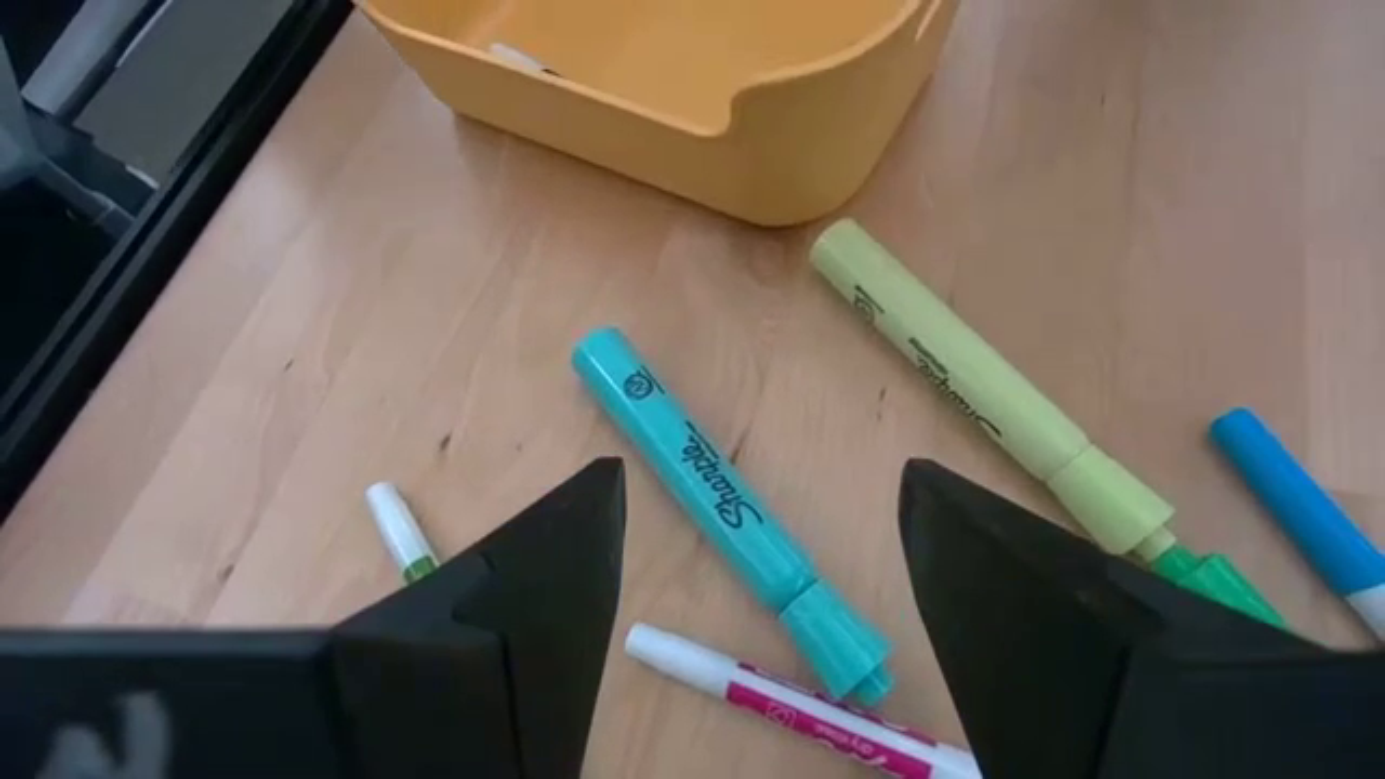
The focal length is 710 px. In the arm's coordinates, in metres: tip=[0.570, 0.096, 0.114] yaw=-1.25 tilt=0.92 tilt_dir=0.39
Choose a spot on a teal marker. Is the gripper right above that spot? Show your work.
Teal marker: pixel (723, 509)
Going straight down, the gripper lands at: (763, 633)
Offset right in the picture: about -0.009 m
Offset up in the picture: about 0.027 m
Picture right, in the arm's axes = (cos(yaw), sin(yaw)) = (cos(-1.25), sin(-1.25)) = (0.315, -0.949)
Picture up, in the arm's axes = (-sin(yaw), cos(yaw)) = (0.949, 0.315)
Move = offset right * picture right + offset up * picture up = -0.009 * (0.315, -0.949) + 0.027 * (0.949, 0.315) = (0.023, 0.017) m
Target = tip + move = (0.570, 0.096) + (0.023, 0.017) = (0.593, 0.113) m
Length of the move = sqrt(0.023^2 + 0.017^2) = 0.029 m
Lined up (within 0.02 m)? 0.029 >= 0.02, so no
